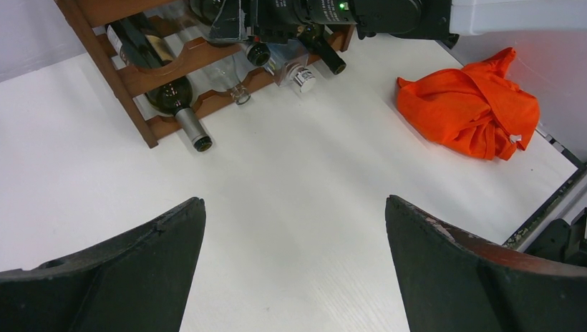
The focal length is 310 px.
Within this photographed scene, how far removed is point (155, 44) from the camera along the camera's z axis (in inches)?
19.57

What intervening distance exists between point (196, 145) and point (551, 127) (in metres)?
0.713

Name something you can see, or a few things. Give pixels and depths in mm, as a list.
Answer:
- orange cloth (470, 107): 519 mm
- table (293, 229): 466 mm

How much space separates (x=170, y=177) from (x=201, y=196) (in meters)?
0.059

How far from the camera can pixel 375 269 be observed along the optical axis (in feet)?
1.483

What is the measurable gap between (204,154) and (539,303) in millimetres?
492

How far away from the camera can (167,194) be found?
1.544 ft

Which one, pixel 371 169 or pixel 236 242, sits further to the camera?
pixel 371 169

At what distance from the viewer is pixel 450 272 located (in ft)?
0.278

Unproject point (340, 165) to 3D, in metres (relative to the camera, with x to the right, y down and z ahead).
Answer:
(0.079, -0.001, 0.521)

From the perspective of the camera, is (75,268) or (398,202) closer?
(75,268)

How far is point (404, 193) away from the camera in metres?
0.512

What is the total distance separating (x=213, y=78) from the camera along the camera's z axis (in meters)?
0.536

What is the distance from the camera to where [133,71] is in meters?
0.403

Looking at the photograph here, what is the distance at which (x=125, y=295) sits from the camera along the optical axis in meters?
0.080

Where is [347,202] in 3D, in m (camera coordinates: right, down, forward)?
(0.086, 0.059, 0.493)

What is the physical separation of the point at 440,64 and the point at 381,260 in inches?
17.62

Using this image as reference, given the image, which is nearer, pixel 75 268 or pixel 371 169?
pixel 75 268
